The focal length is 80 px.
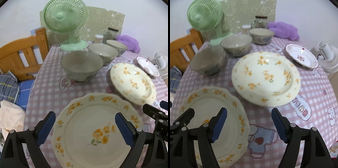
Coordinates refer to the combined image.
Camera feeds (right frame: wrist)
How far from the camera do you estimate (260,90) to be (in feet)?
0.721

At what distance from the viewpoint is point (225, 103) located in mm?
186

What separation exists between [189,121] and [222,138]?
0.098 m

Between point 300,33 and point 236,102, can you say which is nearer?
point 236,102

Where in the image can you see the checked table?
(320, 90)

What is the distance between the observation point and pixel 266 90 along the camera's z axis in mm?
223

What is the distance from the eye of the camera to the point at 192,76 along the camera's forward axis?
0.259 m

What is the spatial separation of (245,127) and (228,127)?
0.188 feet

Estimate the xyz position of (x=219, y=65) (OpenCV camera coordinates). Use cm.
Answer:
(-10.6, -5.9, 23.0)

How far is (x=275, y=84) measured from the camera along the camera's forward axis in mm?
233

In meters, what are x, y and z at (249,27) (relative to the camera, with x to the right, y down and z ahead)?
(-0.021, -0.338, 0.388)

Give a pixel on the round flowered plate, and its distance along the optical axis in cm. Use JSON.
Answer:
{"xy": [266, 78], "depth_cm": 24.6}

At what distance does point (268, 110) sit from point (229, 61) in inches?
9.19

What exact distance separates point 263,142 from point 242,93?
130mm

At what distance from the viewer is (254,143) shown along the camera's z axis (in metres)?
0.149

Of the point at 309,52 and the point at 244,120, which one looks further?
the point at 309,52

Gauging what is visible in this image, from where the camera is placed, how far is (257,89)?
8.63 inches

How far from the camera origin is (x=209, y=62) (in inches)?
10.07

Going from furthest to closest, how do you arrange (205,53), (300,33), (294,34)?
(300,33) > (294,34) > (205,53)
